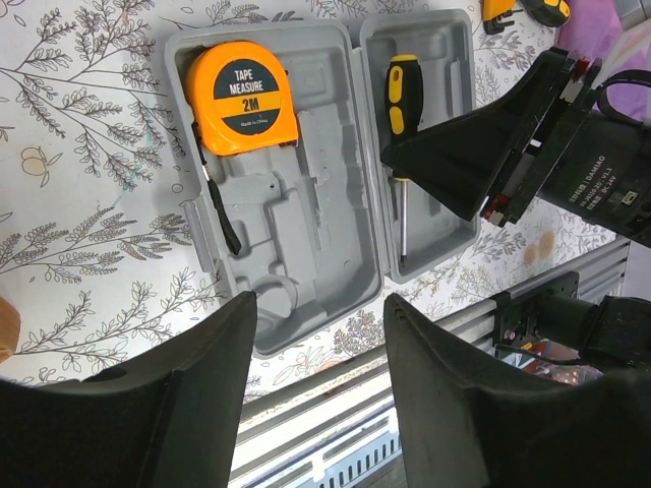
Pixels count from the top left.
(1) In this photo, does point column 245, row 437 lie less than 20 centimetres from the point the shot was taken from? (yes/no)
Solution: no
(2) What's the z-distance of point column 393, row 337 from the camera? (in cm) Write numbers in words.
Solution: thirteen centimetres
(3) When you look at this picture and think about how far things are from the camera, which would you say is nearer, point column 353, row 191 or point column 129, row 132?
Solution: point column 129, row 132
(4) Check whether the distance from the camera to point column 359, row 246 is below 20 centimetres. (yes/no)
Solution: no
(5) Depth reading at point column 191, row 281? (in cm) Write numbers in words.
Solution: twenty-five centimetres
